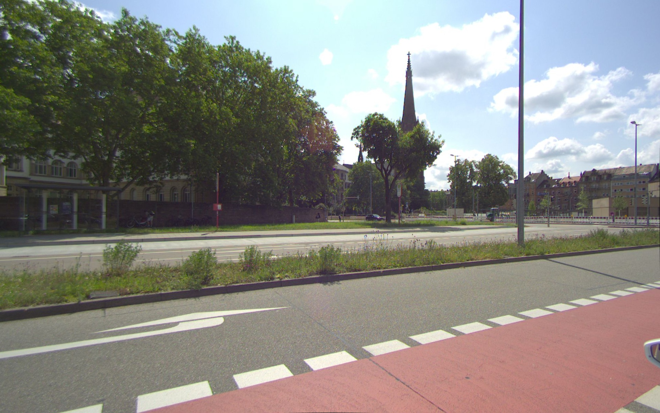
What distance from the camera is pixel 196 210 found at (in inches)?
1345

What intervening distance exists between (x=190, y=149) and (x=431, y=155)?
21.8 meters

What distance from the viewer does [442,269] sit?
26.6 ft

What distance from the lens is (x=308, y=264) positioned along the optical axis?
7577 millimetres

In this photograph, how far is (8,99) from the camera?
17.5 meters

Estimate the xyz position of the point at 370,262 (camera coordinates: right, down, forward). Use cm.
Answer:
(88, 120, 791)

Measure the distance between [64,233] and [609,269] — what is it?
2253 centimetres

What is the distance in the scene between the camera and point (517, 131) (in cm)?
1213

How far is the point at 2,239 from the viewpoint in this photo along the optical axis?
14712mm

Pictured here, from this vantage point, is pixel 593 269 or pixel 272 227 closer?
pixel 593 269

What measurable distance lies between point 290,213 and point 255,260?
41433 mm

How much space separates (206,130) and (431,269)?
86.5ft

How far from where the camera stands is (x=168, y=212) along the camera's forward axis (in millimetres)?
31650

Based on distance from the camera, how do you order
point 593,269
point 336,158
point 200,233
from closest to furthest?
point 593,269
point 200,233
point 336,158

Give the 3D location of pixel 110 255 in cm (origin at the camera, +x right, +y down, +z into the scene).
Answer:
(-414, 83, 631)

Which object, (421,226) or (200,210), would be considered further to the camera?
(200,210)

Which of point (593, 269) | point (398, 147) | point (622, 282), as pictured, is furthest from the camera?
point (398, 147)

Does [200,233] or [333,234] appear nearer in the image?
[200,233]

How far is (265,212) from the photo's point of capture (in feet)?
142

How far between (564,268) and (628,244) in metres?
8.28

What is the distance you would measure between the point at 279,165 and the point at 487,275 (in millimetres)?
40486

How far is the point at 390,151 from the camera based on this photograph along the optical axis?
1360 inches

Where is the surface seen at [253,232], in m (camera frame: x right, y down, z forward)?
(-4.64, 1.34, 19.76)
